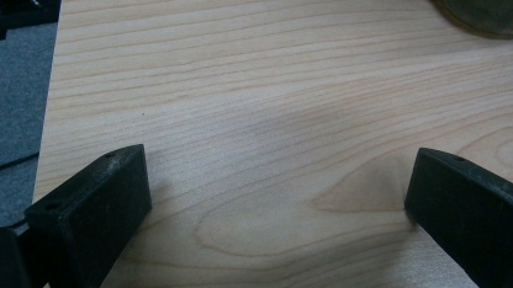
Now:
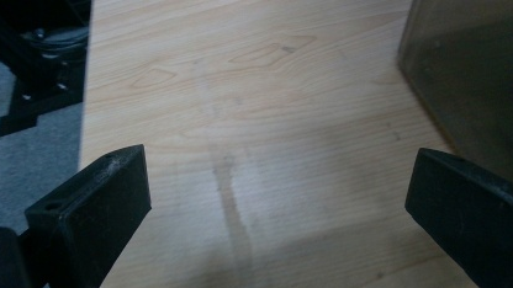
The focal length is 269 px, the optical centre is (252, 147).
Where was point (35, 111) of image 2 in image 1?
[4, 24]
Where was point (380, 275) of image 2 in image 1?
out of view
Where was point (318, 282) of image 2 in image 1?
out of view
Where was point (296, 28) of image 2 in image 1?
out of view
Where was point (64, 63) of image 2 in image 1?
out of view
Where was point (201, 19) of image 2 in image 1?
out of view
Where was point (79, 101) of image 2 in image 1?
[55, 21]
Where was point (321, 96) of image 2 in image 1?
out of view
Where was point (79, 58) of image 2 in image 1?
out of view
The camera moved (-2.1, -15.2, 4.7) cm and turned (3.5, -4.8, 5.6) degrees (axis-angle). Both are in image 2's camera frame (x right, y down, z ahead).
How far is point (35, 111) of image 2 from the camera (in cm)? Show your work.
Match in image 1: (4, 24)
Lens distortion: small
With the camera's turn undone = (4, 24) rotated by (-3.5, 4.8, -5.6) degrees = (39, 72)
Disparity in y = 72 - 111 = -39 px
Pixels from centre = 72 - 147 = -75 px
Depth = (focal length × move down - pixels from centre × move ahead) / disparity = (269 × (-15.2) - (-75) × 4.7) / (-39) = (-4088.8 - (-352.5)) / (-39) = -3736.3 / (-39) = 95.8 cm
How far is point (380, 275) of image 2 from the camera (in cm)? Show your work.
Match in image 1: out of view, so can't triangulate
Depth ≈ 11.2 cm
